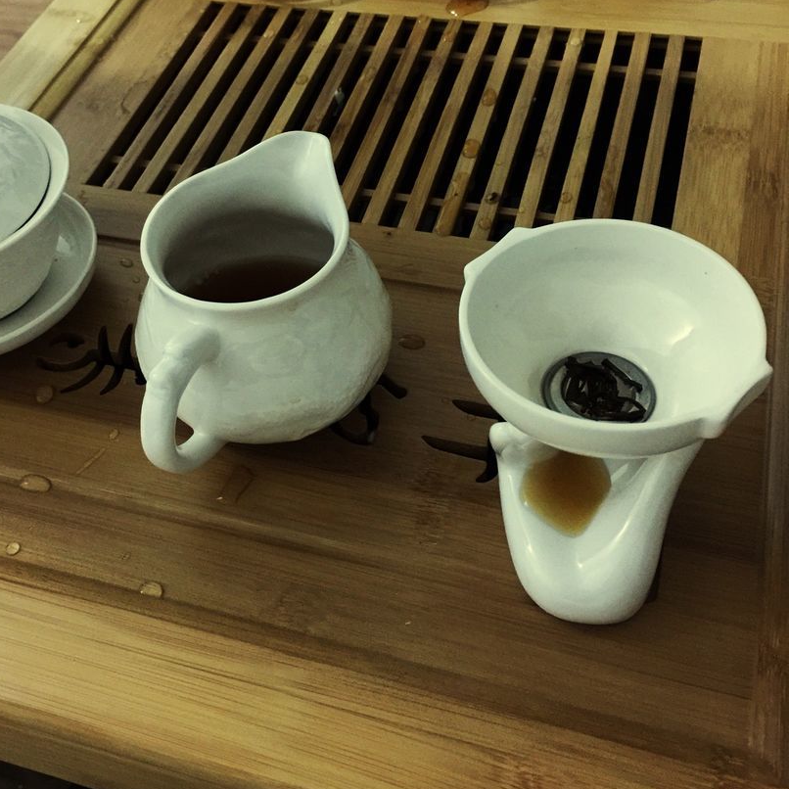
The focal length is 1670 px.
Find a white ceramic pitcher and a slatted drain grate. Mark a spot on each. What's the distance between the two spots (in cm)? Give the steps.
White ceramic pitcher: at (264, 335), depth ≈ 48.4 cm
Slatted drain grate: at (425, 114), depth ≈ 65.7 cm
Offset in the image plane ≈ 10.1 cm
Depth offset = 65.7 − 48.4 = 17.3 cm
Total distance = √(offset in the image plane² + depth offset²) = √(10.1² + 17.3²) = 20.0 cm
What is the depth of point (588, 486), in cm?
48.4
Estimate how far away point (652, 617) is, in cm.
47.8
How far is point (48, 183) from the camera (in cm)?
53.8
